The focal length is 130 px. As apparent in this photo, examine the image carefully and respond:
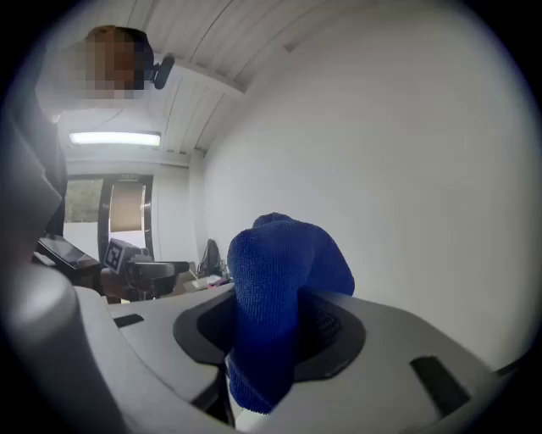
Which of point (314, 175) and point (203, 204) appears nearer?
point (314, 175)

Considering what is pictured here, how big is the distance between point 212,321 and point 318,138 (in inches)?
28.14

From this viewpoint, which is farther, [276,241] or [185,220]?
[185,220]

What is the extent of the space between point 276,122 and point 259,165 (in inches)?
12.49

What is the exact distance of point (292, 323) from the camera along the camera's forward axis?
67 millimetres

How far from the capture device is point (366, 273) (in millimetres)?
406

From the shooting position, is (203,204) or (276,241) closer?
(276,241)

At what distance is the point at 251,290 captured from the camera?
0.227 feet

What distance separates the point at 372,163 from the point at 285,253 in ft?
1.833

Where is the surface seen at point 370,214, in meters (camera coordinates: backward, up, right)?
(-0.418, 0.003, 0.377)

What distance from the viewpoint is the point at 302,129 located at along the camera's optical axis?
0.610m

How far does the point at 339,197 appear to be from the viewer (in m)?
0.504

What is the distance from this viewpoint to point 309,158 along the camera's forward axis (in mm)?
592

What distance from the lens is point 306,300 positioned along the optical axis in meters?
0.071

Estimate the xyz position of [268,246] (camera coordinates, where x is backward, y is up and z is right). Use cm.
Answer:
(-7.9, -1.9, -0.2)

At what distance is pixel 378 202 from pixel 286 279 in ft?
1.693

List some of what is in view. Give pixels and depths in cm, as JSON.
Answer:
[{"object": "cloth", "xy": [275, 297], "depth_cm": 6.8}]

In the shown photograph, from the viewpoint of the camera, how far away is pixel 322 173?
55.1cm
